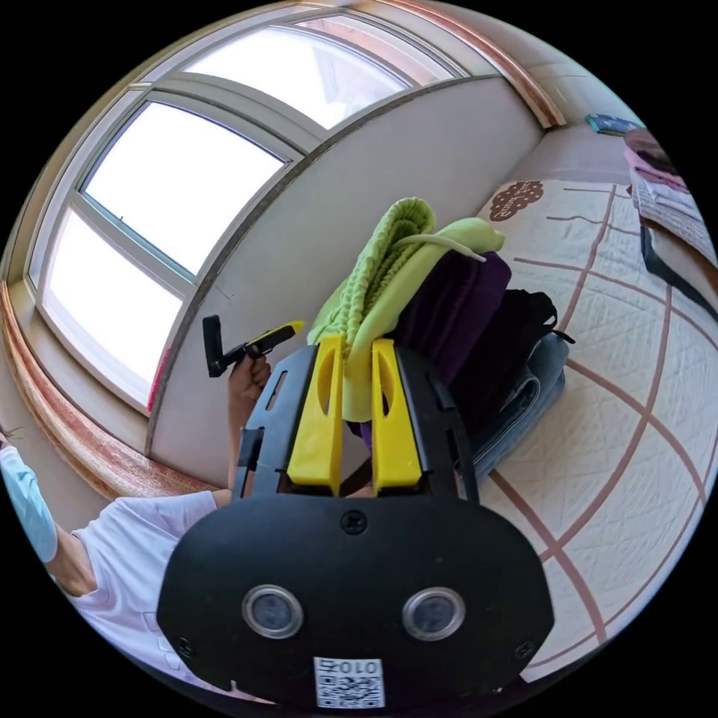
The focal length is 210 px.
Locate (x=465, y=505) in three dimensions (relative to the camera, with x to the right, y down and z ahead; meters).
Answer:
(0.029, 0.039, 0.046)

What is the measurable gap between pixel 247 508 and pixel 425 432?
0.063 m

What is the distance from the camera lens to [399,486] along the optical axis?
60 millimetres

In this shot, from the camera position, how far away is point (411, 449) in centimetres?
6.8

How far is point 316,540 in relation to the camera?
0.131 feet

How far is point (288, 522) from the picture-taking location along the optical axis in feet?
0.142

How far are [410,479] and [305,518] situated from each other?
1.34 inches

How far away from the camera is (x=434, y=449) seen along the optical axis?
2.62 inches

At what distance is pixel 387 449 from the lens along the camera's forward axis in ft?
0.222

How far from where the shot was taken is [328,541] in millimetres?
40

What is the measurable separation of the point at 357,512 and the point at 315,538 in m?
0.013

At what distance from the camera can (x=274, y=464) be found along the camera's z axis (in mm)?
62

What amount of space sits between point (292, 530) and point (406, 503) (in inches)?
1.21

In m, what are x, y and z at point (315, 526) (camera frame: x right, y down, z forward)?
(-0.011, 0.041, 0.043)

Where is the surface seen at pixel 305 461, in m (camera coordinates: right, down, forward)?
(-0.018, 0.032, 0.064)

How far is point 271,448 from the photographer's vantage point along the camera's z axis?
67mm

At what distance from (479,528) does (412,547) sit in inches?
0.78
